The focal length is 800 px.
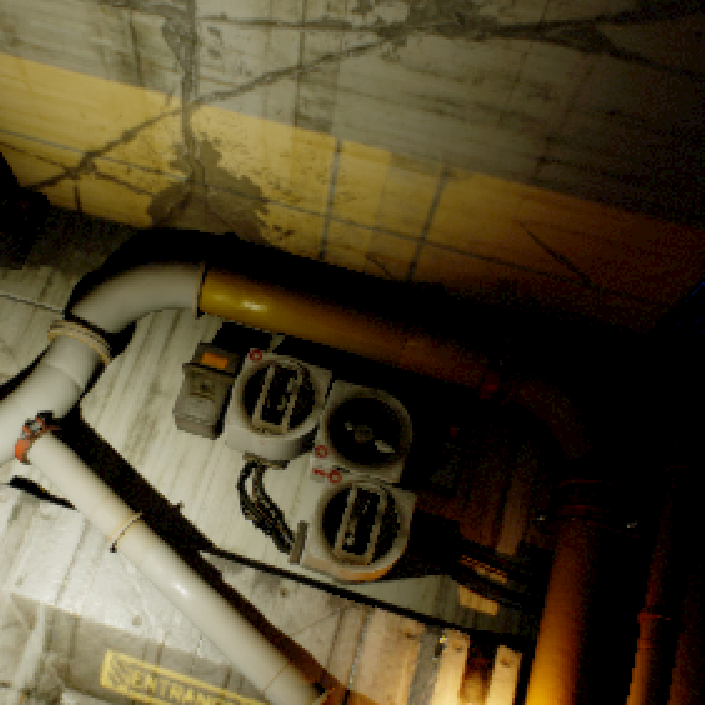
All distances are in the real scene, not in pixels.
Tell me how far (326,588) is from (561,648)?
1.99 metres

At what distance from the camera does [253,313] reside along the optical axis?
7576mm

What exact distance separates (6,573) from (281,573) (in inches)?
95.6

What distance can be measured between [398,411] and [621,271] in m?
2.17

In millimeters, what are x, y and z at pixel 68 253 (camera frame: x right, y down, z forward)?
(-3033, -1024, 8255)

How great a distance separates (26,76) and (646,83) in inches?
190

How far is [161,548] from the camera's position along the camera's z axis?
647 centimetres

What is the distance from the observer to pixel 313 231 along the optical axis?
7715mm

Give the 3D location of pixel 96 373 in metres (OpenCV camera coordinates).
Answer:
(-2.46, 0.22, 7.35)

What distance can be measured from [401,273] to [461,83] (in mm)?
2446

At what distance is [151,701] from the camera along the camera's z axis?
6.57 meters

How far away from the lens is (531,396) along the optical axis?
24.8ft

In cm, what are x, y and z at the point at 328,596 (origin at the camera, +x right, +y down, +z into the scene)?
(-23, 212, 677)

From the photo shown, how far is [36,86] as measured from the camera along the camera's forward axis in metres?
6.82

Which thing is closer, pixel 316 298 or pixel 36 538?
pixel 36 538

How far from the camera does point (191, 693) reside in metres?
6.51

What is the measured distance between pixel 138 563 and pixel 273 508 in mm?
1395

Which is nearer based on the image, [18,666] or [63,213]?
[18,666]

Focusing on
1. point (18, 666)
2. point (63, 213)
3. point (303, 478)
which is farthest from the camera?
point (63, 213)

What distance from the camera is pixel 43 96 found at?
691cm

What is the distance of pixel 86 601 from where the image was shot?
6471 millimetres

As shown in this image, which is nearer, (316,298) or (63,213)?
(316,298)

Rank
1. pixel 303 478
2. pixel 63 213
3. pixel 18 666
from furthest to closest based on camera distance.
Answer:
pixel 63 213, pixel 303 478, pixel 18 666
